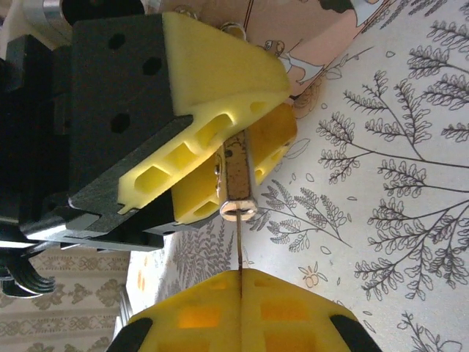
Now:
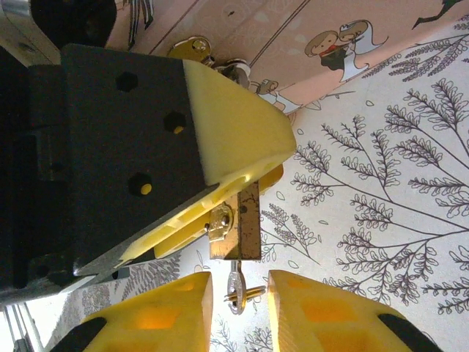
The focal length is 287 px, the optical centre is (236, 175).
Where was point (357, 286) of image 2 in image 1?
[393, 268]
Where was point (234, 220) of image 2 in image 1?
moved
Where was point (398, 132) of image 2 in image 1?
[424, 76]
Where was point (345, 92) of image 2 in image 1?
[364, 50]
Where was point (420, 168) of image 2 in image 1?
[454, 112]
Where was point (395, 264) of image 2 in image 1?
[434, 236]
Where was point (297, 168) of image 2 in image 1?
[323, 145]
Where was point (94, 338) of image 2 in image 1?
on the gripper
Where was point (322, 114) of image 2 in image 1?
[343, 82]
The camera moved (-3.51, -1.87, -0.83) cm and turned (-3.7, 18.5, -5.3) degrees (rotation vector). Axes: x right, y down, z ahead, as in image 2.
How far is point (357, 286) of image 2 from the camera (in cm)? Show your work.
Match in image 1: (393, 268)
Lens distortion: small
Corrected for the turn = (393, 268) rotated by (3.7, -18.5, 5.3) degrees = (279, 248)
Shift in x = 279 - 357 = -78 px
Pixels from centre = 279 - 236 = 43 px
Depth = (focal length * move right - pixels from centre * move ahead) / shift = (287 * (-3.51) - 43 * (-0.83)) / (-78) = (-1007.37 - (-35.69)) / (-78) = -971.68 / (-78) = 12.5 cm
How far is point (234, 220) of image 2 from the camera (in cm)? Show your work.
Match in image 1: it moved, so can't triangulate
Depth by eye ~ 8.6 cm
